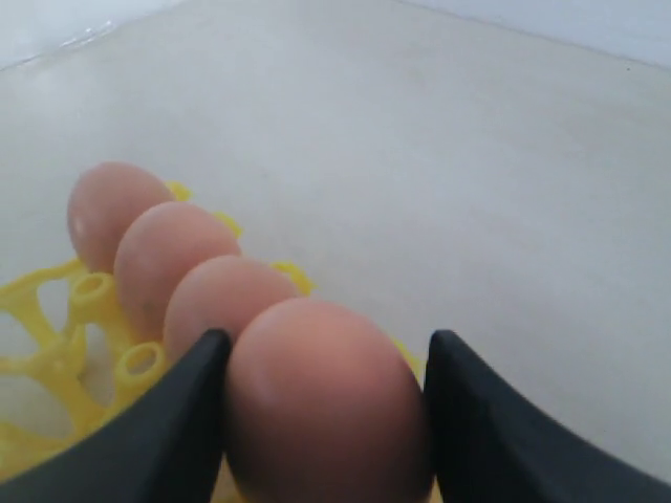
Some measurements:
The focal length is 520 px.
* **the point at (290,139) range from camera:** 33.4 centimetres
* **the point at (580,20) range from camera:** 34.3 centimetres
* **the point at (259,291) z-depth:** 13.2 centimetres
